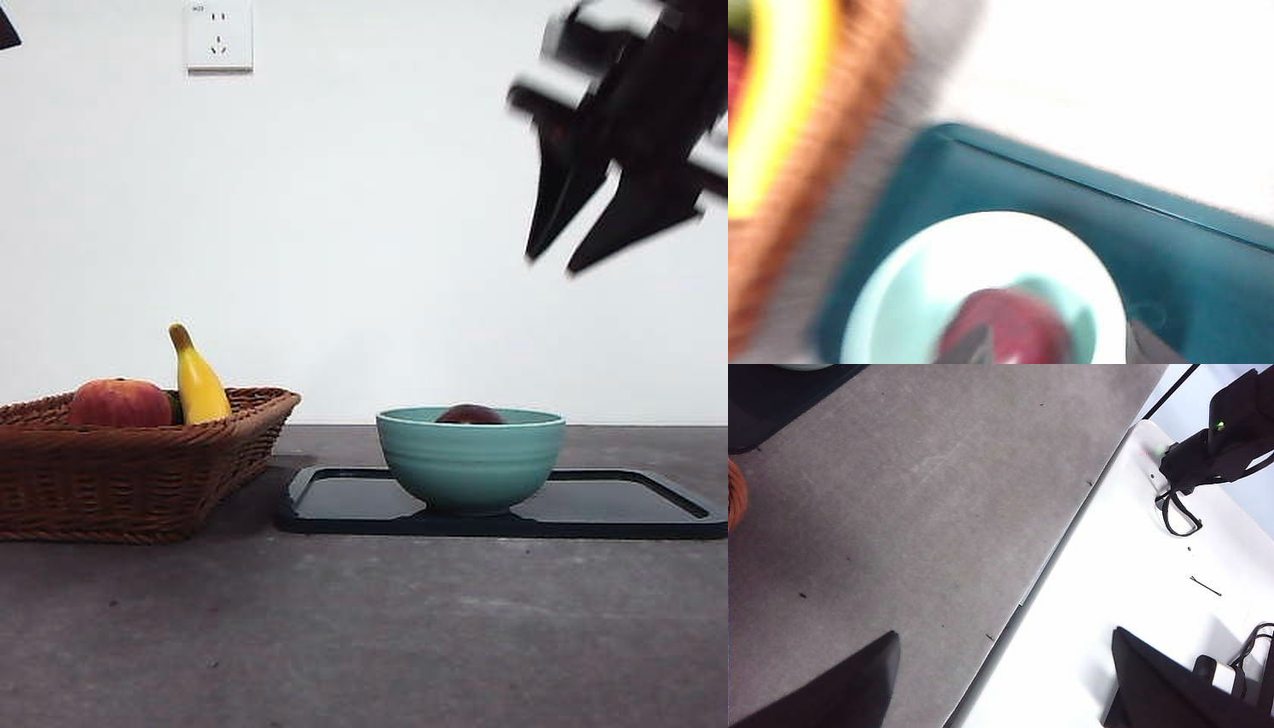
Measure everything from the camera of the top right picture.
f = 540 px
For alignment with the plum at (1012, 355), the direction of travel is left.
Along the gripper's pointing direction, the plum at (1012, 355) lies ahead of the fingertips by 8.4 centimeters.
